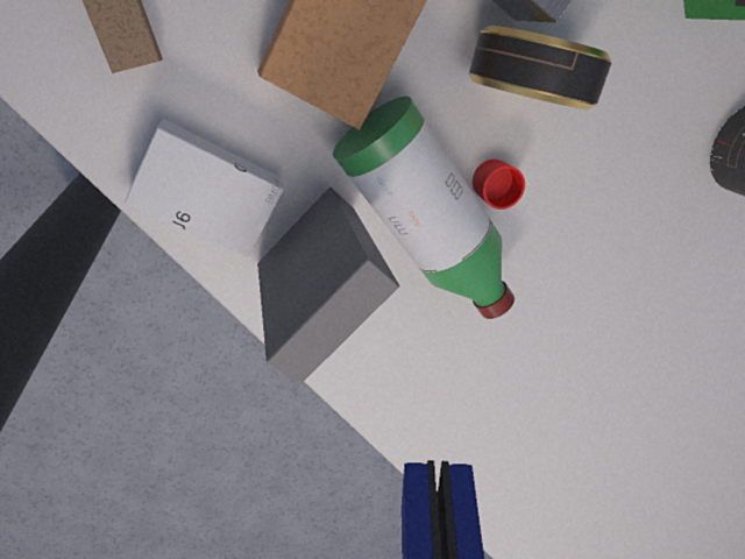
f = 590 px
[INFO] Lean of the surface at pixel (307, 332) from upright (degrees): 89 deg
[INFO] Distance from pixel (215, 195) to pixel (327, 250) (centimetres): 8.8 centimeters
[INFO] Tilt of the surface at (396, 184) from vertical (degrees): 72 deg
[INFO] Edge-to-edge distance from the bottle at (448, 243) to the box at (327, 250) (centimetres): 1.1 centimeters
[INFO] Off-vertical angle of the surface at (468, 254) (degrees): 86 deg
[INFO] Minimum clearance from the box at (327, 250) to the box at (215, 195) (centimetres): 1.7 centimeters
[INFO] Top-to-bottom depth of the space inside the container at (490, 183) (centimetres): 1.9 centimeters
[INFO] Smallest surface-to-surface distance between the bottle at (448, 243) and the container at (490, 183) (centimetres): 0.6 centimeters
